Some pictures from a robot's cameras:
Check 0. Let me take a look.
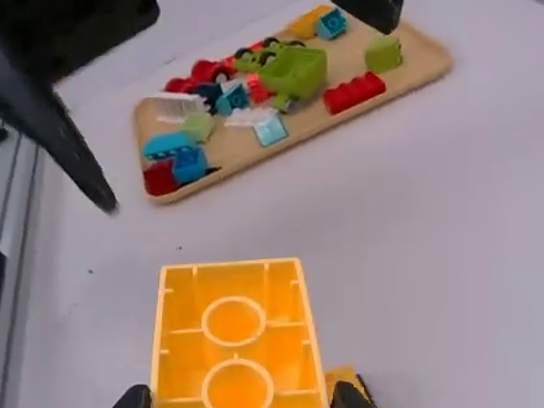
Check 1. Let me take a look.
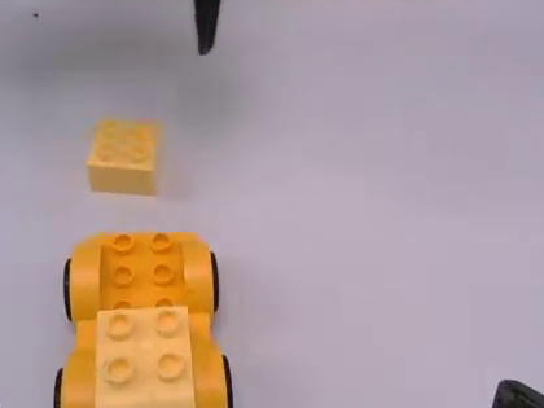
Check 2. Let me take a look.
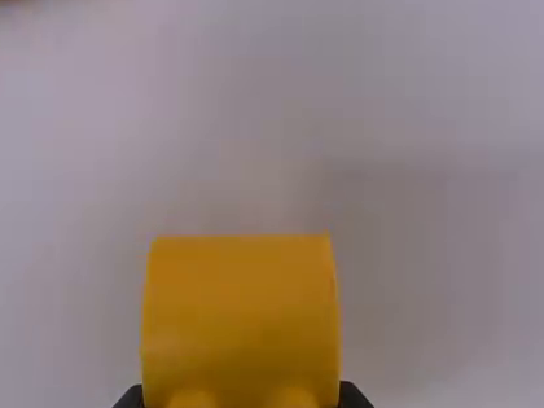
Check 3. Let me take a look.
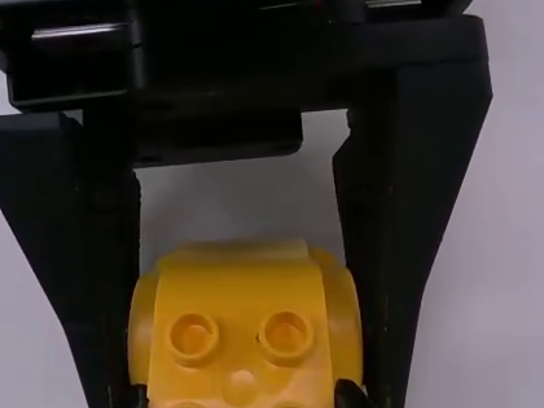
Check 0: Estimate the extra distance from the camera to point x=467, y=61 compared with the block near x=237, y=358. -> It's 47.8 cm farther away.
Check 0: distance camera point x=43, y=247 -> Approximately 59.2 cm.
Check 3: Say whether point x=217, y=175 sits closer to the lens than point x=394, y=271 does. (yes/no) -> no
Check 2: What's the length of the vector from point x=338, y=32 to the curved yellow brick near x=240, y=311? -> Somewhere around 6.7 cm.
